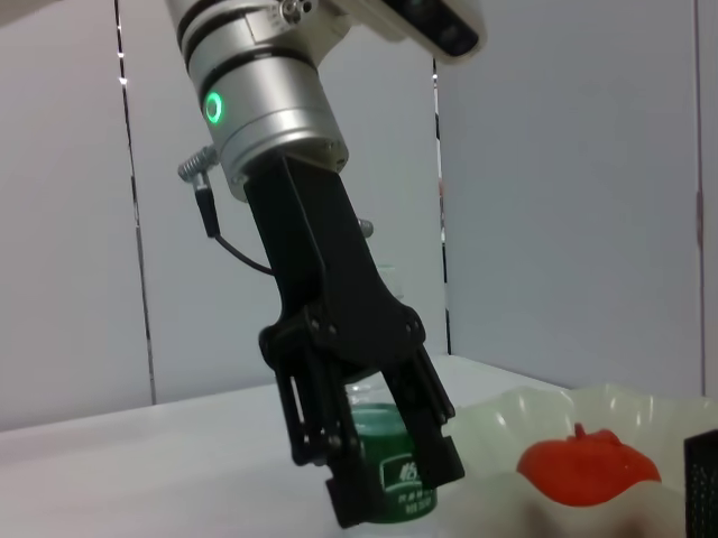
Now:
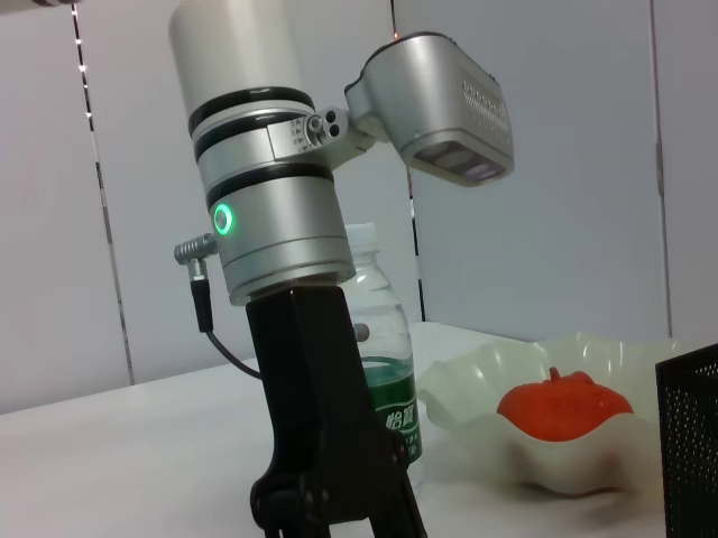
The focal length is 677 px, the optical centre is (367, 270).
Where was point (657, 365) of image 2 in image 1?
[686, 441]
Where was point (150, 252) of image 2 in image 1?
[181, 272]
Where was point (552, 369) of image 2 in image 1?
[577, 425]
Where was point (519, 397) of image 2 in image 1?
[541, 455]
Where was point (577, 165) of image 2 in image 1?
[613, 208]
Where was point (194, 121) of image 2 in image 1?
moved
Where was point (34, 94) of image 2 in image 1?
[77, 113]
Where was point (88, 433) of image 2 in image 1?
[106, 453]
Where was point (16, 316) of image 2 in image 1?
[46, 330]
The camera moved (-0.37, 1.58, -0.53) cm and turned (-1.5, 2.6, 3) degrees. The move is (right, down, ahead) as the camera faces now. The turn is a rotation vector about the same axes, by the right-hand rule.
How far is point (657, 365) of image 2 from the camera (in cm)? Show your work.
Match in image 1: (686, 441)
Lens distortion: small
Corrected for the turn = (686, 441) rotated by (1.5, -2.6, -3) degrees = (655, 403)
Parallax in y = 403 − 365 = 38 px
Pixels from centre = 403 − 270 = 133 px
Depth = (focal length × move down − pixels from centre × move ahead) / parallax = (677 × 1.58 − 133 × (-0.53)) / 38 = (1069.66 − (-70.49)) / 38 = 1140.15 / 38 = 30.0 cm
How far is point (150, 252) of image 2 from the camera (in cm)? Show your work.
Match in image 1: (181, 272)
Lens distortion: small
Corrected for the turn = (181, 272) rotated by (1.5, -2.6, -3) degrees = (147, 265)
Parallax in y = 265 − 252 = 13 px
Pixels from centre = 265 − 270 = -5 px
Depth = (focal length × move down − pixels from centre × move ahead) / parallax = (677 × 1.58 − (-5) × (-0.53)) / 13 = (1069.66 − 2.65) / 13 = 1067.01 / 13 = 82.1 cm
